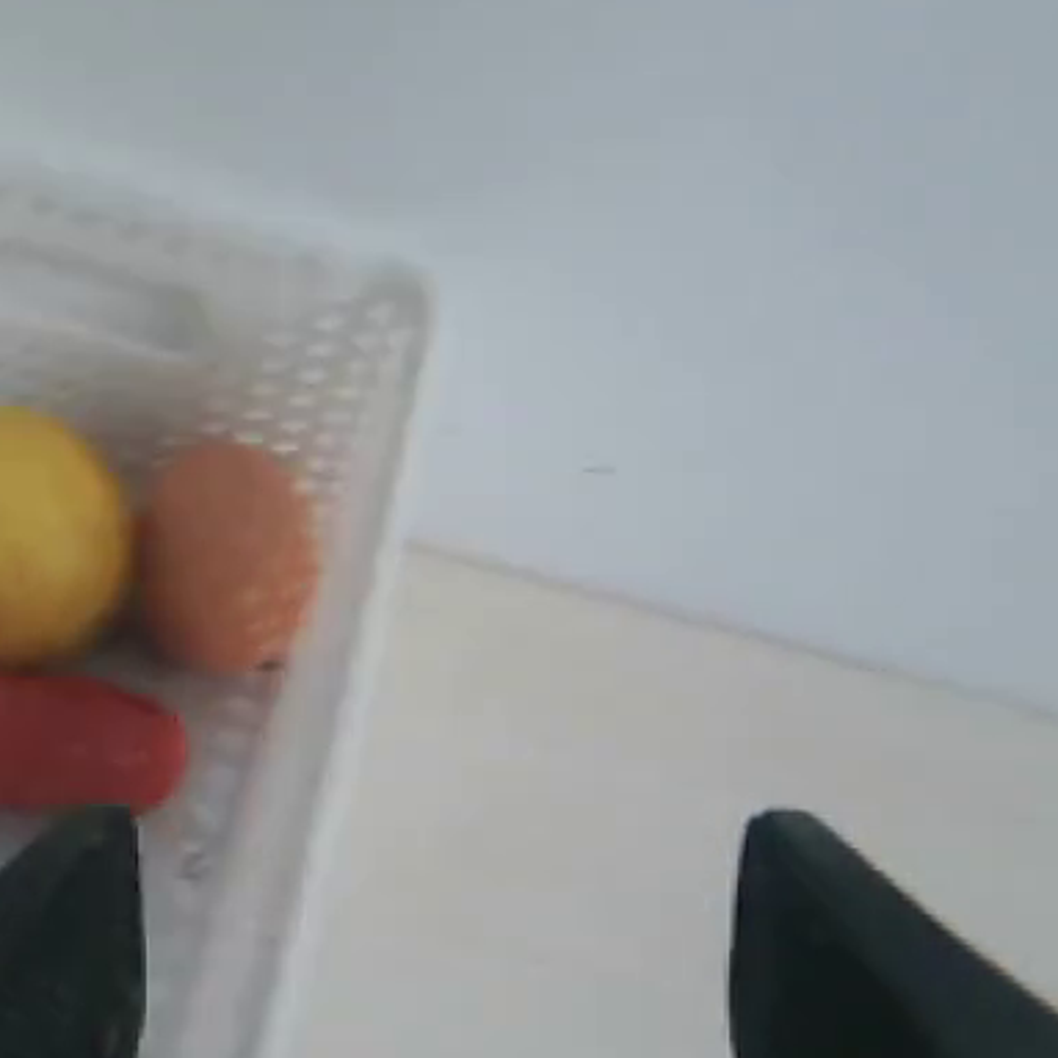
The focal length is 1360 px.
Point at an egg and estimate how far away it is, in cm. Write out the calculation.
Location: (227, 520)
Opposite edges: (227, 440), (227, 672)
Apparent size = 672 − 440 = 232 px
Physical size ≈ 5.3 cm
Distance = focal length × physical size / apparent size = 1360 × 5.3 / 232 = 31.1 cm
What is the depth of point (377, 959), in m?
0.288
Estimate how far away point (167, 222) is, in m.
0.283
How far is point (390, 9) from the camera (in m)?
0.246
